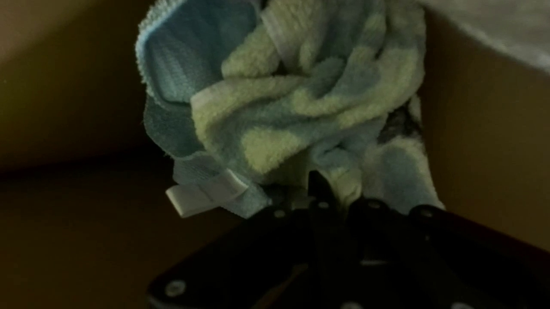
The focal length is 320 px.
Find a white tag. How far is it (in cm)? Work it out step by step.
Pixel: (195, 203)
Opposite edges: (173, 204), (240, 181)
Size in pixels = √((240 − 173)² + (204 − 181)²) = 71 px
Real size ≈ 3.7 cm
Distance = focal length × real size / size in pixels = 320 × 3.7 / 71 = 16.7 cm
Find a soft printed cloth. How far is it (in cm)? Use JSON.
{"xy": [283, 86], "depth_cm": 13.3}
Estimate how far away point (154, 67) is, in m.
0.14
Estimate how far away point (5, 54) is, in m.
0.15
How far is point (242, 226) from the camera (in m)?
0.11
